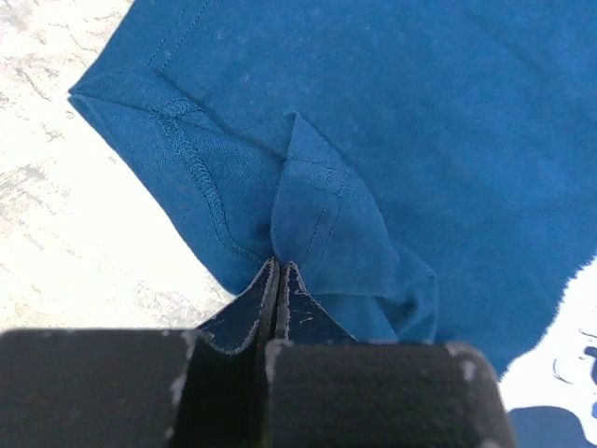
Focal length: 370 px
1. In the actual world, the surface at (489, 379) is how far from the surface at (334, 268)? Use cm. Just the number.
14.1
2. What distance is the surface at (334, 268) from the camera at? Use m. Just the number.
0.172
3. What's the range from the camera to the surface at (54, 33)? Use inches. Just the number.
6.2
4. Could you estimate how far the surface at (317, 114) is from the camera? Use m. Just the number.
0.173
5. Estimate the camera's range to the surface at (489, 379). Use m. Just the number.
0.031
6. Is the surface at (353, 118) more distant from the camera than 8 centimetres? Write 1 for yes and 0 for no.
1
